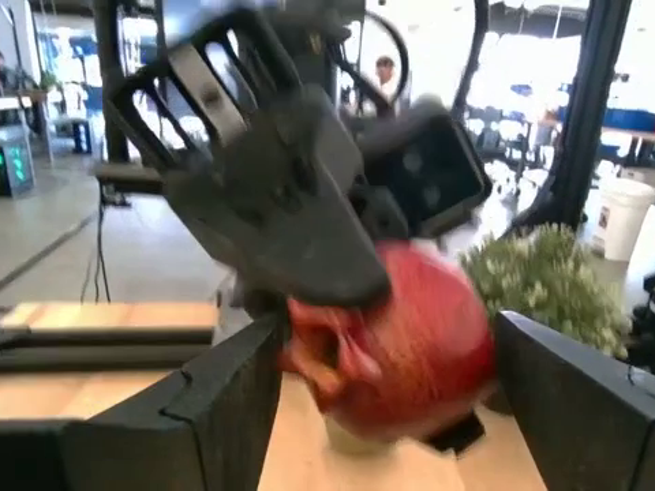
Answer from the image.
[request] What's the depth to point (419, 263)?
[reply] 10.1 cm from the camera.
[request] Which one is closer up, point (33, 265) or point (318, 165)?
[reply] Point (318, 165) is closest.
[request] If you measured from the camera, would point (392, 168) or point (7, 265) be closer?
[reply] Point (392, 168) is closer.
[request] Q: distance between point (318, 165) and point (557, 431)?
[reply] They're about 8.6 cm apart.
[request] Compute the depth of point (41, 169) in camera coordinates.
[reply] 521.1 cm from the camera.
